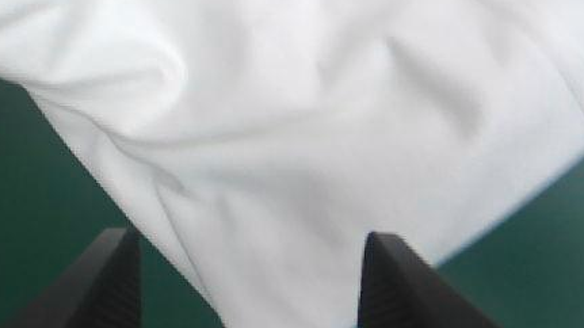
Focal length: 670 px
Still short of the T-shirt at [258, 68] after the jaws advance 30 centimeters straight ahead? no
